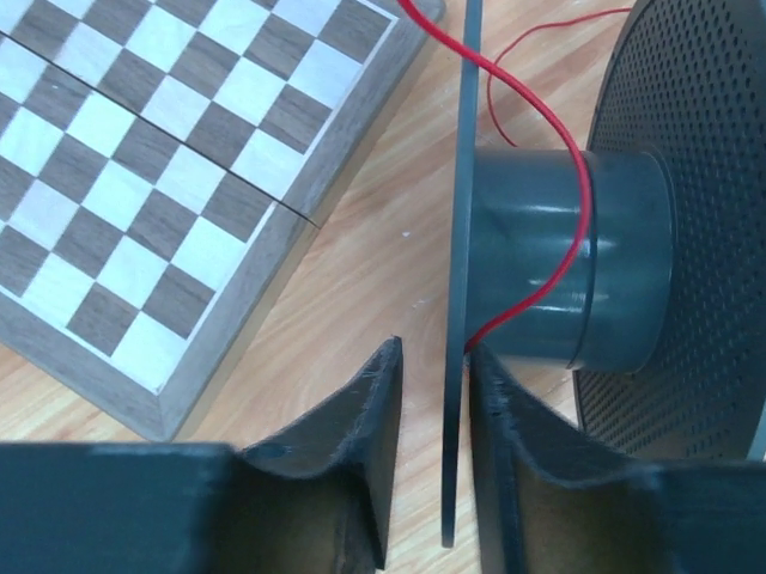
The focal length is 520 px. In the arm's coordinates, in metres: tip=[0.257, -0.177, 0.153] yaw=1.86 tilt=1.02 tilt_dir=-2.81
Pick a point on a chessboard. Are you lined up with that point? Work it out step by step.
Chessboard: pixel (150, 130)
Where the gripper would land if lowered straight down: (452, 355)
Error right in the picture ≈ -0.167 m
Error up in the picture ≈ 0.121 m
Picture right, in the arm's axes = (cos(yaw), sin(yaw)) = (cos(1.86), sin(1.86)) = (-0.285, 0.958)
Picture up, in the arm's axes = (-sin(yaw), cos(yaw)) = (-0.958, -0.285)
Move = error right × picture right + error up × picture up = -0.167 × (-0.285, 0.958) + 0.121 × (-0.958, -0.285) = (-0.068, -0.194) m
Goal = tip + move = (0.257, -0.177) + (-0.068, -0.194) = (0.189, -0.371) m
Distance to move = √((-0.068)² + (-0.194)²) = 0.206 m
Lined up (within 0.02 m)? 0.206 ≥ 0.02, so no
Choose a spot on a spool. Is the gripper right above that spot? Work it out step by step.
Spool: pixel (668, 316)
Where the gripper would land if lowered straight down: (452, 355)
Error right in the picture ≈ 0.073 m
Error up in the picture ≈ 0.012 m
Picture right, in the arm's axes = (cos(yaw), sin(yaw)) = (cos(1.86), sin(1.86)) = (-0.285, 0.958)
Picture up, in the arm's axes = (-sin(yaw), cos(yaw)) = (-0.958, -0.285)
Move = error right × picture right + error up × picture up = 0.073 × (-0.285, 0.958) + 0.012 × (-0.958, -0.285) = (-0.032, 0.067) m
Goal = tip + move = (0.257, -0.177) + (-0.032, 0.067) = (0.225, -0.110) m
Distance to move = √((-0.032)² + 0.067²) = 0.074 m
Lined up (within 0.02 m)? 0.074 ≥ 0.02, so no
